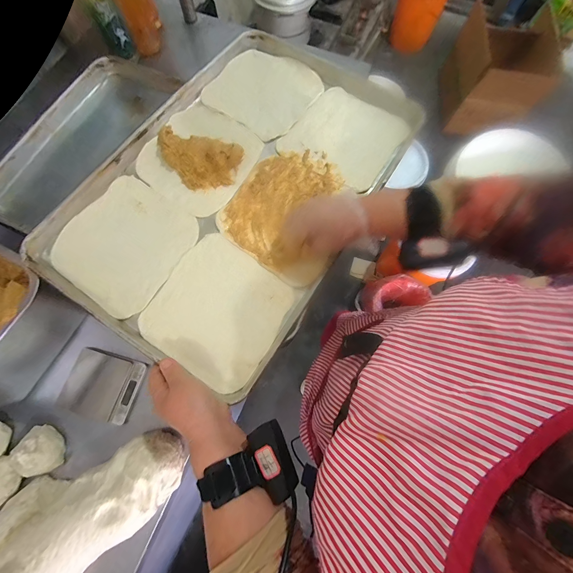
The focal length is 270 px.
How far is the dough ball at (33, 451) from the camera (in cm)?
43.6
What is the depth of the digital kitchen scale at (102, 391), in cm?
47.6
